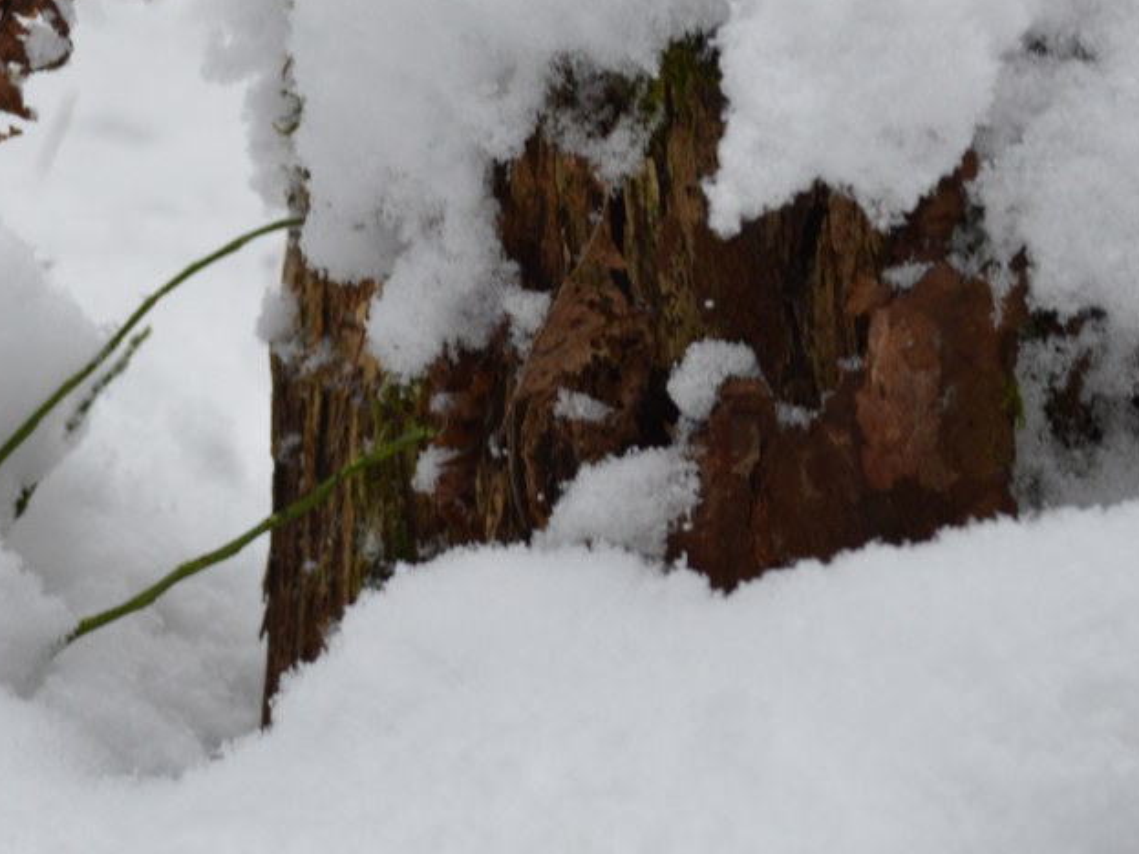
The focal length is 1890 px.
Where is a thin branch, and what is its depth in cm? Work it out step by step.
Position in the image: (245, 536)
Endpoints: (53, 650), (432, 430)
Apparent size = sqrt((432 - 53)**2 + (650 - 430)**2) = 438 px
Real size ~ 14.6 cm
Depth = focal length * real size / apparent size = 1890 * 14.6 / 438 = 63.0 cm
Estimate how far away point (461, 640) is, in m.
0.564
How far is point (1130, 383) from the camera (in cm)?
57.8
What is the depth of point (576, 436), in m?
0.593
